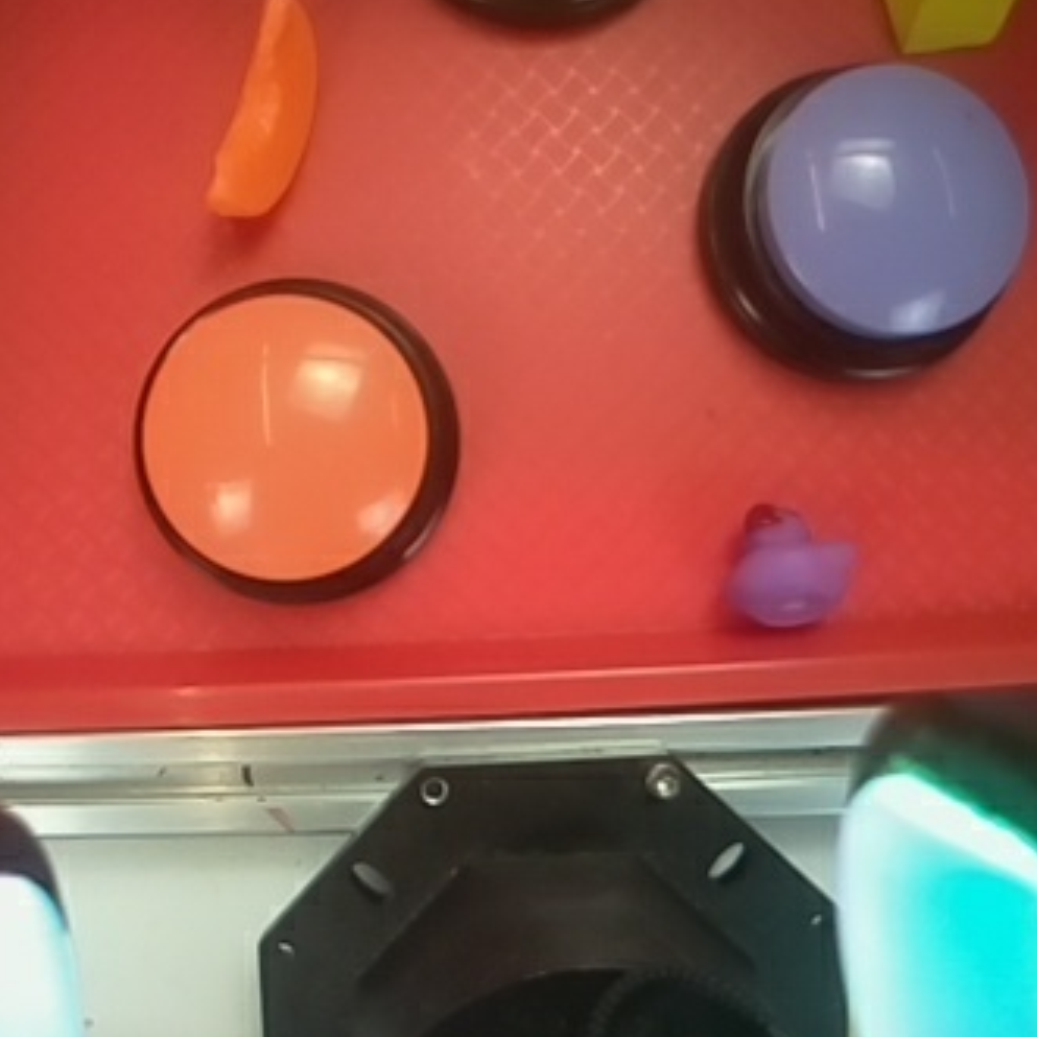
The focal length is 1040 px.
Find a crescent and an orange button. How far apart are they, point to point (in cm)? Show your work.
Crescent: at (270, 108), depth ≈ 27.5 cm
Orange button: at (296, 433), depth ≈ 26.2 cm
Difference in the image plane ≈ 8.9 cm
Depth difference = 27.5 − 26.2 = 1.3 cm
Distance = √(difference in the image plane² + depth difference²) = √(8.9² + 1.3²) = 9.0 cm
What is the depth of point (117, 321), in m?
0.291
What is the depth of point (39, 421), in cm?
29.0
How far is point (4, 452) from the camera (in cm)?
28.9
